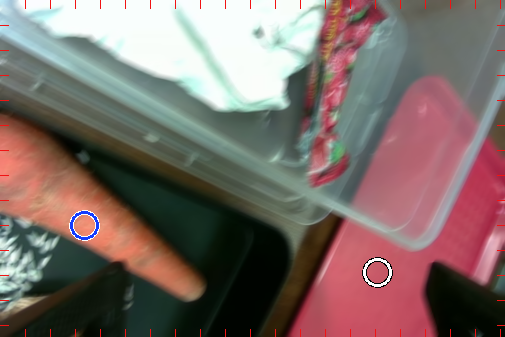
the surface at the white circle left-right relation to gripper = Right
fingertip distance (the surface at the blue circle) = 10 centimeters
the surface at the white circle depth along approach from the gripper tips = 16 centimeters
